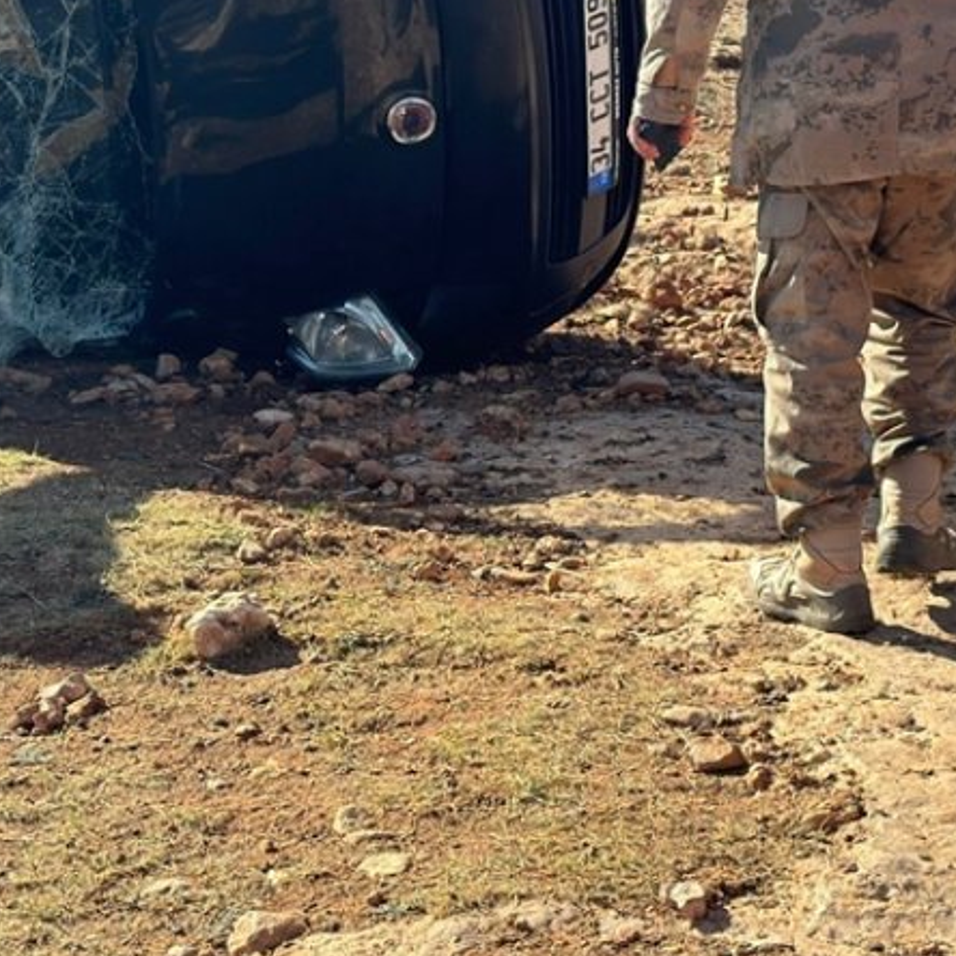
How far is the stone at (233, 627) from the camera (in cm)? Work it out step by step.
Edges: (183, 654), (267, 606)
True size ≈ 16.1 cm
Size in pixels = √((267 − 183)² + (654 − 606)²) = 97 px
Focal length ≈ 2260 px
Distance from the camera = focal length × true size / size in pixels = 2260 × 16.1 / 97 = 375.1 cm
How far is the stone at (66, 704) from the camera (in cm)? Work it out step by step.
Edges: (15, 727), (97, 688)
True size ≈ 14.2 cm
Size in pixels = √((97 − 15)² + (727 − 688)²) = 91 px
Distance from the camera = focal length × true size / size in pixels = 2260 × 14.2 / 91 = 352.7 cm
